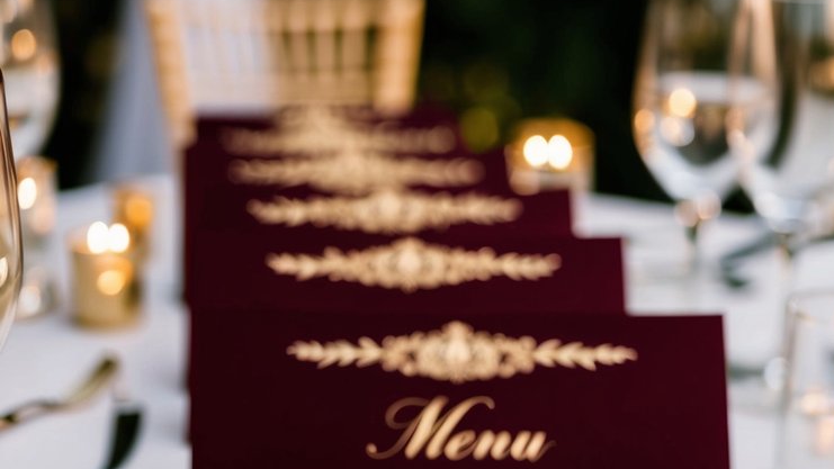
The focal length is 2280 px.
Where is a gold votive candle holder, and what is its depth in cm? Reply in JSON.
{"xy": [36, 233], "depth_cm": 116.4}
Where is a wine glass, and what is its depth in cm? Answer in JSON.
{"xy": [807, 122], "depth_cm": 103.5}
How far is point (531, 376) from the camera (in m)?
0.824
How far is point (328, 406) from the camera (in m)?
0.820
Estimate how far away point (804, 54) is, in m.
1.030
